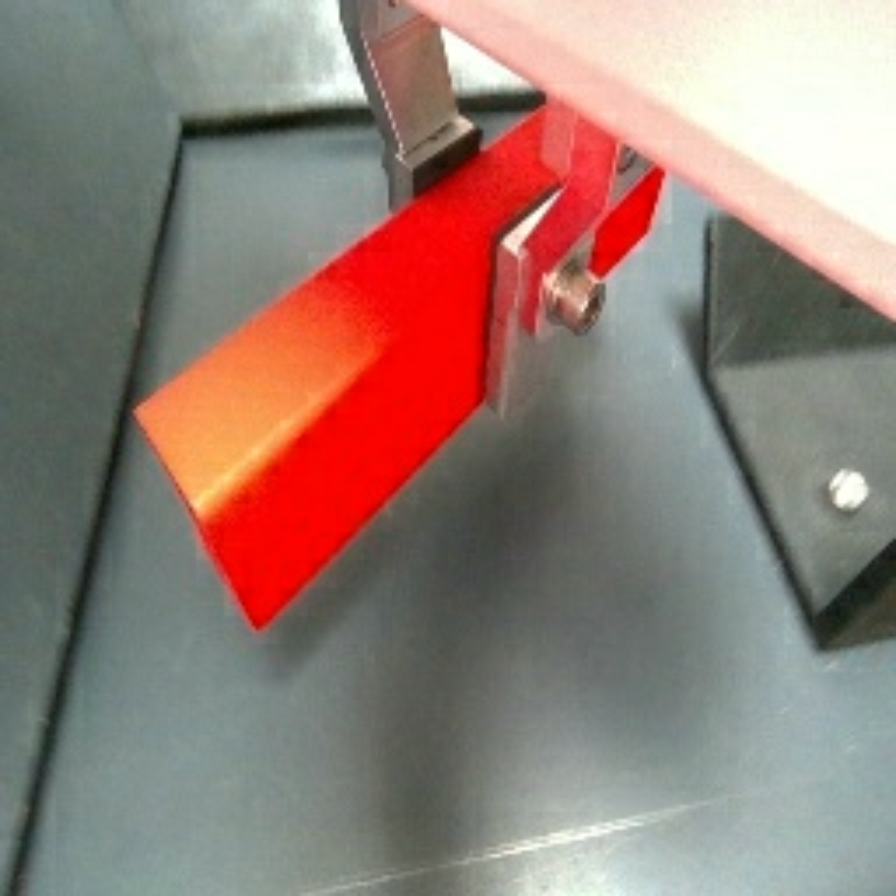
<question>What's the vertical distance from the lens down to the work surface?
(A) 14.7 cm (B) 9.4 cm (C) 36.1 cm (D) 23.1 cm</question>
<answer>(A)</answer>
